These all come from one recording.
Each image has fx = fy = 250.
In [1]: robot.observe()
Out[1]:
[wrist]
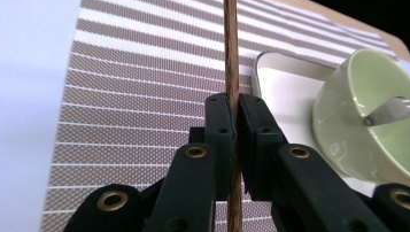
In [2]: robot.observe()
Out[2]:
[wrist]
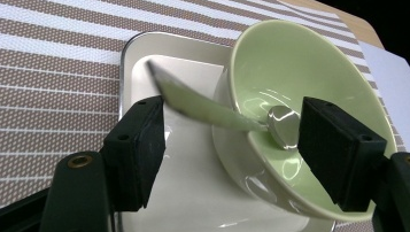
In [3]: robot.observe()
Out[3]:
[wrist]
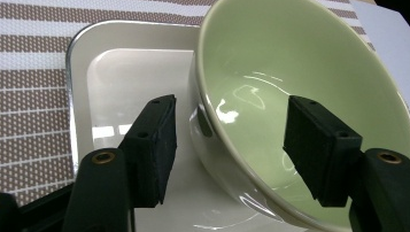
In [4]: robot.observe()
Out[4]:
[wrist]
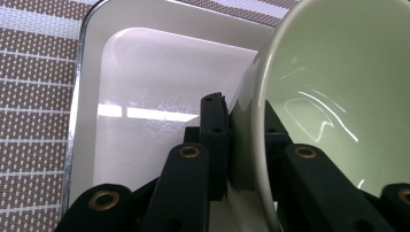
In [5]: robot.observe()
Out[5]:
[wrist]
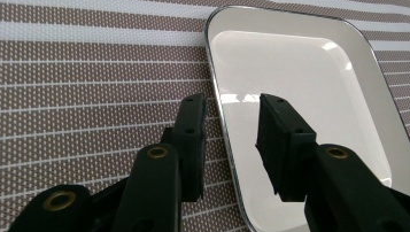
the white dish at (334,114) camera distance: 181 mm.
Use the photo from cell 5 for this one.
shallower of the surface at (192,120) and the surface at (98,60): The surface at (192,120).
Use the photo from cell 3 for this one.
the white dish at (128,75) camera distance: 150 mm.
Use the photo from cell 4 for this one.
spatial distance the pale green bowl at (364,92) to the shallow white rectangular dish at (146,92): 113 mm.
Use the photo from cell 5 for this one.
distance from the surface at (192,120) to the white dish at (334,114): 140 mm.
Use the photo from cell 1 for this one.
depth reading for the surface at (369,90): 243 mm.
